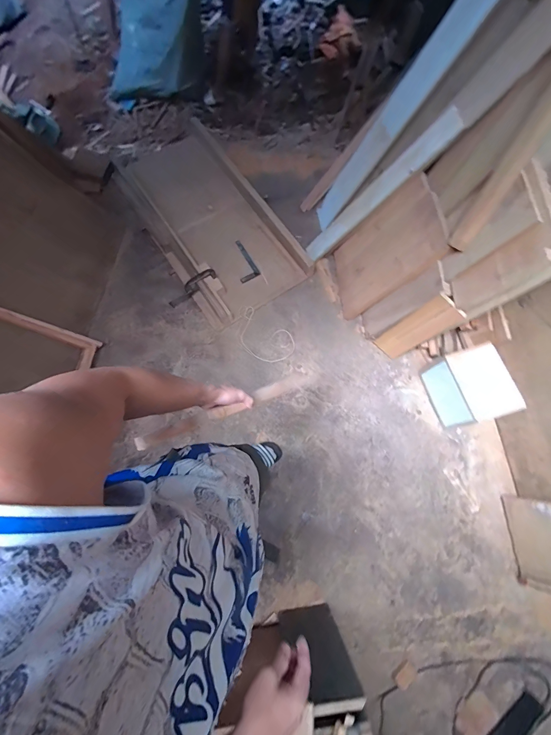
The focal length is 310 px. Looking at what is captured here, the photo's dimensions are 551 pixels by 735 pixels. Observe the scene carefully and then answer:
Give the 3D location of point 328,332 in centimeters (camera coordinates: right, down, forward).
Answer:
(29.3, -18.9, 172.0)

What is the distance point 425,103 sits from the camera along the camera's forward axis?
1332mm

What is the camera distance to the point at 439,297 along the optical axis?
1.264 metres

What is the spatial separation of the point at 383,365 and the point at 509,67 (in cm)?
118.9

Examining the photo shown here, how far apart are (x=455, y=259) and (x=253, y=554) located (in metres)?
1.274

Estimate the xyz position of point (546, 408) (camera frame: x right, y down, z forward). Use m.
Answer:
(1.151, 0.173, 1.335)

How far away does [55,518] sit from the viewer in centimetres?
14.7

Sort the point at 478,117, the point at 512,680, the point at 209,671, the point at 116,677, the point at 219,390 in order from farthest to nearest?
the point at 512,680 → the point at 478,117 → the point at 219,390 → the point at 209,671 → the point at 116,677

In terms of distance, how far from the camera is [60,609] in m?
0.150

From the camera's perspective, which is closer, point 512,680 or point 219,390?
point 219,390

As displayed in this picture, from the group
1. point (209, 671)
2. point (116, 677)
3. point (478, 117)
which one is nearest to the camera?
point (116, 677)

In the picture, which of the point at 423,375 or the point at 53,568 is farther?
the point at 423,375

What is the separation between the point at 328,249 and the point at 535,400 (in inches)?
48.91

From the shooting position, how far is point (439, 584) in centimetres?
137.1

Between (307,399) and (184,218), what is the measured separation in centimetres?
138.1

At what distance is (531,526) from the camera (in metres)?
1.335

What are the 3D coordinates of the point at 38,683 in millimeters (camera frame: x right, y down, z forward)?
(-101, 135, 134)

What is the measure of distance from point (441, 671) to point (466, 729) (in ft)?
0.648

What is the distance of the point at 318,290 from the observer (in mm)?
1760

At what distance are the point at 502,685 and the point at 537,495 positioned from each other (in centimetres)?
77.5

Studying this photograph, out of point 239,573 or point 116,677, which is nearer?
point 116,677

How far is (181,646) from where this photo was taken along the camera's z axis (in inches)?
8.72

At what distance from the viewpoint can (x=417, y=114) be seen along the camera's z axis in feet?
4.487
